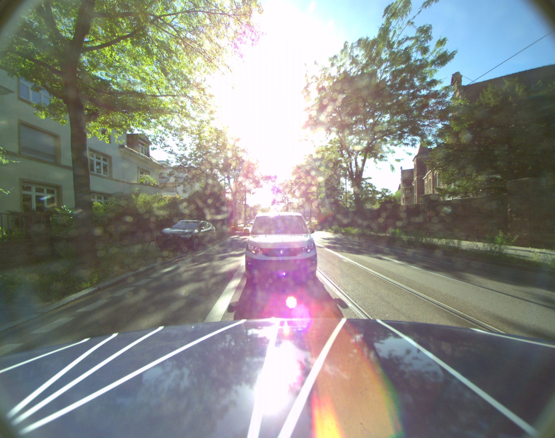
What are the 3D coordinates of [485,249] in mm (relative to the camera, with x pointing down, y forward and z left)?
(900, 6098, -6469)

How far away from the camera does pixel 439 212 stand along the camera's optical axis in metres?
11.9

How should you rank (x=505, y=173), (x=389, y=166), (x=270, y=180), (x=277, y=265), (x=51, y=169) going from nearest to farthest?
(x=277, y=265), (x=51, y=169), (x=505, y=173), (x=389, y=166), (x=270, y=180)

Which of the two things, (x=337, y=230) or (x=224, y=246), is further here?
(x=337, y=230)

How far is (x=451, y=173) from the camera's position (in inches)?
597

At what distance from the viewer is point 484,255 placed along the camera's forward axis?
20.7 feet

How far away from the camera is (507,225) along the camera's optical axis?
27.8ft

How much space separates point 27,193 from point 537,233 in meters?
24.3

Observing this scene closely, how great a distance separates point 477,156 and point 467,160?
575 mm

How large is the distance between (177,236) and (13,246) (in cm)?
486

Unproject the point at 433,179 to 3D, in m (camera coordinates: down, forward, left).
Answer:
(-9.10, 42.21, -33.52)

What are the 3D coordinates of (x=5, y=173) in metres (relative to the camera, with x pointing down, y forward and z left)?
(-2.41, 9.85, 13.79)

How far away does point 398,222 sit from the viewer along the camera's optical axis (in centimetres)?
1579

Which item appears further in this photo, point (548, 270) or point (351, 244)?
point (351, 244)

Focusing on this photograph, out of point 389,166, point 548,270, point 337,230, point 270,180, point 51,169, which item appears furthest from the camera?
point 270,180

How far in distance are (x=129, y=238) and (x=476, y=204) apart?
61.6 feet

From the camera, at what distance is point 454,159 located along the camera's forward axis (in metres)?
13.0

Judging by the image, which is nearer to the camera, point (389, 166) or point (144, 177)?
point (389, 166)

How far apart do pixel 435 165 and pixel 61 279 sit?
21632 millimetres

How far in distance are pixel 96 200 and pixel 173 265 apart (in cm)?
1297

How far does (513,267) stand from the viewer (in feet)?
18.8

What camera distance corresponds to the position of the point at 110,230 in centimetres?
1011

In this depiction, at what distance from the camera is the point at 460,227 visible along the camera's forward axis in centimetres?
1060
